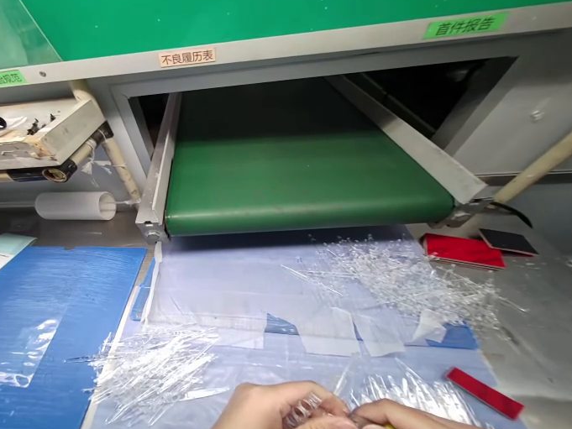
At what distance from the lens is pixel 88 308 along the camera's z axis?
14.25 inches

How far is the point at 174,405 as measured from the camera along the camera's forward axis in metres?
0.277

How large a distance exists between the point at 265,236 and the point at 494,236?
407 mm

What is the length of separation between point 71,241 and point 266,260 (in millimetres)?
442

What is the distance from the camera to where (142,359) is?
0.294m

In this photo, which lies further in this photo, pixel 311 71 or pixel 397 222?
pixel 397 222

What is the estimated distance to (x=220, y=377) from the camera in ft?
1.050

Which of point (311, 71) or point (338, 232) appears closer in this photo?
point (311, 71)

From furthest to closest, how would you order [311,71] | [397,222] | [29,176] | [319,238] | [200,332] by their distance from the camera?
1. [319,238]
2. [397,222]
3. [311,71]
4. [200,332]
5. [29,176]

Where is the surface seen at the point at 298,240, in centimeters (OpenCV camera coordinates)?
(2.3, 6.8, 55.8)

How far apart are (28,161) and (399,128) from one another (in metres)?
0.610

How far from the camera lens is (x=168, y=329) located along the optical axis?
1.167 feet

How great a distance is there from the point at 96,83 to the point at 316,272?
0.548 meters

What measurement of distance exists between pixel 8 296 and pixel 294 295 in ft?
1.763

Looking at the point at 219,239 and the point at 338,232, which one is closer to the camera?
the point at 219,239

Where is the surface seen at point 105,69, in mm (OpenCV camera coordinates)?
(-228, -253, 319)

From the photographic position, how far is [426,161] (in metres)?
0.532

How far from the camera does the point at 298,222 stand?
17.45 inches

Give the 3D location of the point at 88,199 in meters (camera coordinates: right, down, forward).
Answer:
(-0.435, -0.054, 0.509)

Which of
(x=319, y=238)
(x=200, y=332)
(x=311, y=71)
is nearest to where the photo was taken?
(x=200, y=332)

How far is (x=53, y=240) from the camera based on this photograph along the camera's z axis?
48.4cm

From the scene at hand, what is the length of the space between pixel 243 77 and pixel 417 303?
514 millimetres

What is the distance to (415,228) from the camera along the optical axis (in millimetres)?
629
